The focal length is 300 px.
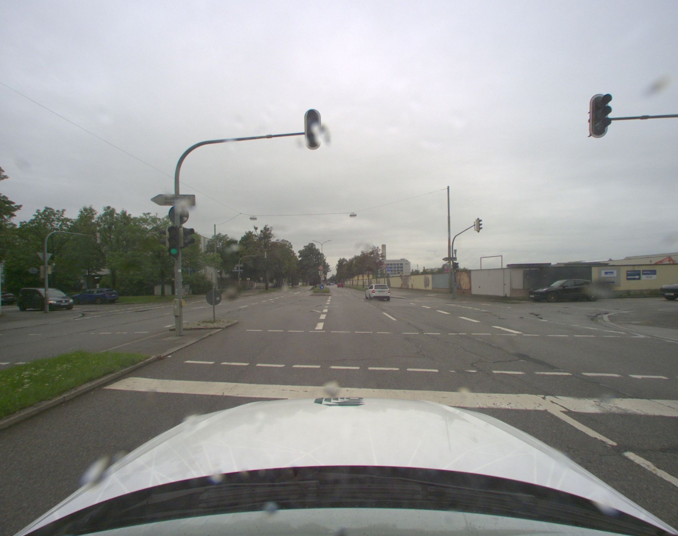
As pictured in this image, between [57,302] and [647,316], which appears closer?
[647,316]

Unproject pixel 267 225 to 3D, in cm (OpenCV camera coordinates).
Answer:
(-1481, -855, 6195)

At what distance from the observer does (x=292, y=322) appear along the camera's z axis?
11690mm

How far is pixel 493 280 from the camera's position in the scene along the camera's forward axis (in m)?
25.4

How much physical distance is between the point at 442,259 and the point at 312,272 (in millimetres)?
45579

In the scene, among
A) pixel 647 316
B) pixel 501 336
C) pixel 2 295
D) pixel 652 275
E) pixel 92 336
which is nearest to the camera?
pixel 501 336

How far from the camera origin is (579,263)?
2681cm

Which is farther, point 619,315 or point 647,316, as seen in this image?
point 619,315

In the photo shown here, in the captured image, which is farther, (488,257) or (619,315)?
(488,257)

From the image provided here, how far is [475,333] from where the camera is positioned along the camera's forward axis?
351 inches

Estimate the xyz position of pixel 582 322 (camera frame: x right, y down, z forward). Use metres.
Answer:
(9.02, 2.01, 11.16)

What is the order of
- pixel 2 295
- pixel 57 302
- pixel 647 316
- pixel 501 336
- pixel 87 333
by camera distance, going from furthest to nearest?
pixel 57 302
pixel 2 295
pixel 647 316
pixel 87 333
pixel 501 336

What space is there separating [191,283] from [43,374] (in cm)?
4692

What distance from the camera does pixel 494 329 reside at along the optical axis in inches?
384

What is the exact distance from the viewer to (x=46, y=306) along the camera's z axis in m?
19.8

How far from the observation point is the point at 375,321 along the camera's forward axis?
11.7 metres

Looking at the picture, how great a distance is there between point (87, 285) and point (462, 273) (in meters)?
59.2

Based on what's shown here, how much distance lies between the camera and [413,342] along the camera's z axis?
24.7 ft

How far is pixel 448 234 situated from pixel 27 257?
1847 inches

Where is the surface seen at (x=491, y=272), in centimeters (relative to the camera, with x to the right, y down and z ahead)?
(1285, 35, 2553)

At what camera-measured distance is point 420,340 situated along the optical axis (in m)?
7.81

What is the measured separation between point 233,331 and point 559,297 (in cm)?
2261

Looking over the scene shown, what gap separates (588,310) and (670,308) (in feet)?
12.3
